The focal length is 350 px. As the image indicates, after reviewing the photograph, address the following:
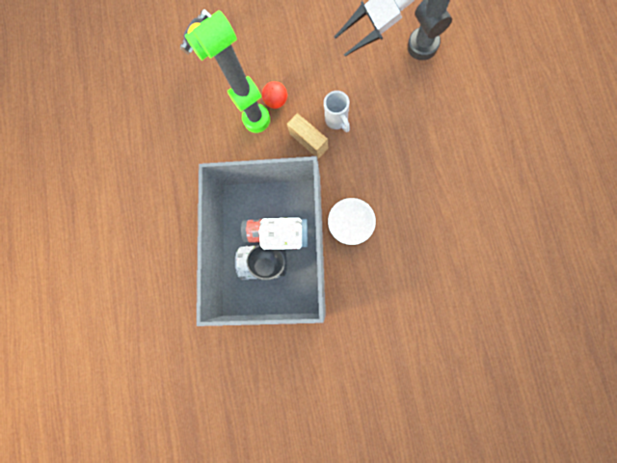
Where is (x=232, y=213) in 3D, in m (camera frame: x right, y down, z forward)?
(-0.224, -0.053, 1.032)

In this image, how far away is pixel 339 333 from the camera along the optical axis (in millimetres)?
959

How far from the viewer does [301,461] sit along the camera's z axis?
0.918 m

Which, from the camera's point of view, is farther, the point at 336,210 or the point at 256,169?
the point at 336,210

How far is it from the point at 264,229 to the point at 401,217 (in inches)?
15.94

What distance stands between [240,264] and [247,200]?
0.215m

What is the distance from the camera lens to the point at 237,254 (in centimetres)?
92.7

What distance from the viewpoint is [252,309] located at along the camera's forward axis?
3.232ft

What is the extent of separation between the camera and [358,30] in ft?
3.579

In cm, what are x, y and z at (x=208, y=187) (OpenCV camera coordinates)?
(-26.5, -11.6, 92.3)

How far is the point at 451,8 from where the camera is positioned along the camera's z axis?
1077 millimetres

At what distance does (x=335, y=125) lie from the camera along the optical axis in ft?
3.365

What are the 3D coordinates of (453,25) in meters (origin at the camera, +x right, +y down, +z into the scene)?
(0.445, -0.631, 1.067)

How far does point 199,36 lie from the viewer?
2.240ft

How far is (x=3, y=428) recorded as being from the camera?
994mm

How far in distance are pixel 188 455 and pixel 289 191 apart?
2.555 feet

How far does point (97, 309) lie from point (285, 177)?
0.676 meters

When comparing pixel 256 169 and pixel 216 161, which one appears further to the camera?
pixel 216 161

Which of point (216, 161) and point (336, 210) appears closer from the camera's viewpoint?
point (336, 210)

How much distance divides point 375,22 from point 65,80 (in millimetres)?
1017

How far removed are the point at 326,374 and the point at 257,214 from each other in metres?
0.488
